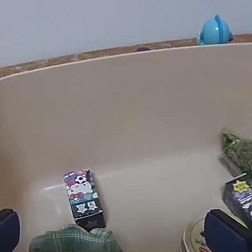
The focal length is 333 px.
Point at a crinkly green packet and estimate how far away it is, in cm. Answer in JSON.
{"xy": [249, 152], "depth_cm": 28.4}
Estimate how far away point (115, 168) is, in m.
0.309
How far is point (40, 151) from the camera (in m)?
0.281
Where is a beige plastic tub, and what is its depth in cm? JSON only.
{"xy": [158, 92], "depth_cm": 27.4}
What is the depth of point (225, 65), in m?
0.270
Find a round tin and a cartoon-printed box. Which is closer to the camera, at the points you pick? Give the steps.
Round tin: at (196, 246), depth: about 22.6 cm
Cartoon-printed box: at (83, 199), depth: about 26.5 cm
Depths: 22.6 < 26.5
Answer: round tin
